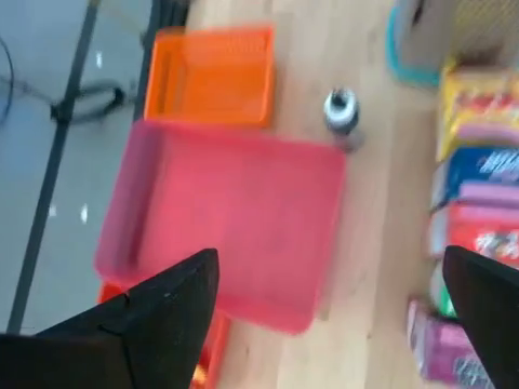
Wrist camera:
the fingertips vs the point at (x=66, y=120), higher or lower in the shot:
lower
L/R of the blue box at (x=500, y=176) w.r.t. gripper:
right
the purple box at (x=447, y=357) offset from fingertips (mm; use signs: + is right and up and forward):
+94, -131, +93
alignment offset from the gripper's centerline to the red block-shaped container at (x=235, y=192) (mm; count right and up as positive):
-87, -86
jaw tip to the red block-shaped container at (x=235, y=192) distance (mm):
333
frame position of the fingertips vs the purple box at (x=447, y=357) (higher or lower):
higher
